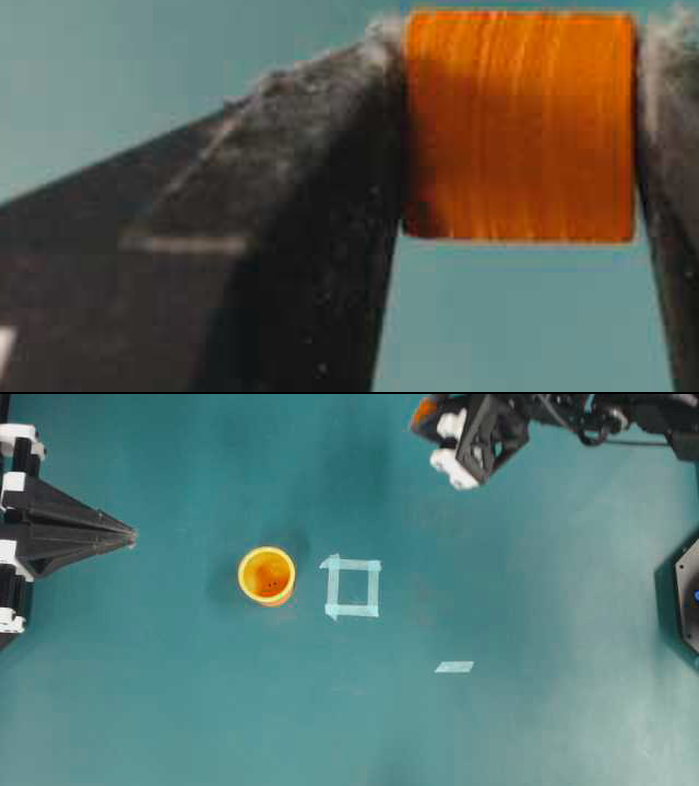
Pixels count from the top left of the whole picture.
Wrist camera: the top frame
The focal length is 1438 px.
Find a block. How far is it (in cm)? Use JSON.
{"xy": [518, 127], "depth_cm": 13.8}
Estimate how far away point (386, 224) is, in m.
0.135
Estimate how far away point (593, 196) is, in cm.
13.8
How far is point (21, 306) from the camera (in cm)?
8.1
